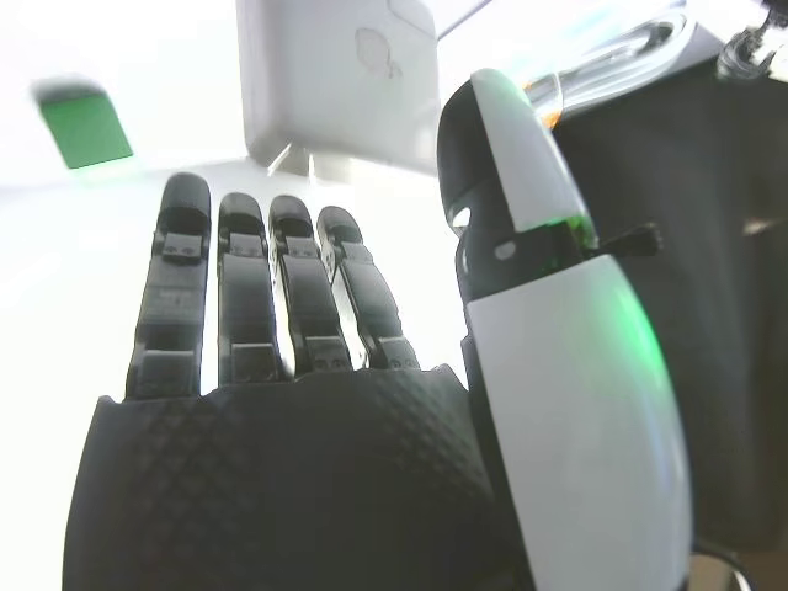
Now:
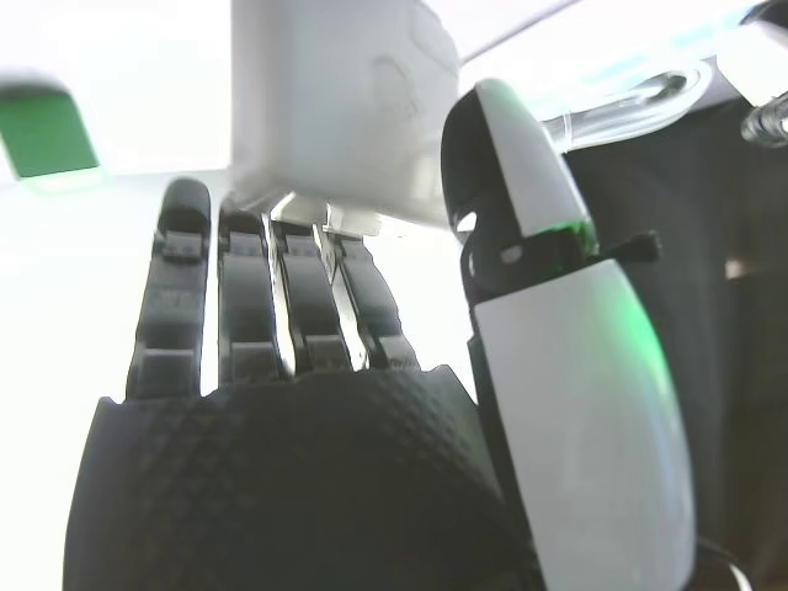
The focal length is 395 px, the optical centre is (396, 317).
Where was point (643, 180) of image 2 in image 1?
[651, 142]
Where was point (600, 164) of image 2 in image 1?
[606, 130]
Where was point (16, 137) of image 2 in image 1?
[65, 133]
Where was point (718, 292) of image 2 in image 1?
[736, 249]
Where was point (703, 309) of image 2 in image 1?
[722, 268]
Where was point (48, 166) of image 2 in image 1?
[92, 157]
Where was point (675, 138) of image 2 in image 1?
[681, 96]
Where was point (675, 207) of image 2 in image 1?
[686, 166]
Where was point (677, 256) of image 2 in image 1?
[692, 216]
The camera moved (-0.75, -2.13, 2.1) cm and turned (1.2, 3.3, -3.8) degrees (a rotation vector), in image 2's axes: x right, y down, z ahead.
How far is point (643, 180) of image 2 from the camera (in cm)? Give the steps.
In image 1: (651, 142)
Lens distortion: too large to triangulate
Depth ≈ 65.6 cm
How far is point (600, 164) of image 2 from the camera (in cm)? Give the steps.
In image 1: (606, 130)
Lens distortion: too large to triangulate
Depth ≈ 67.9 cm
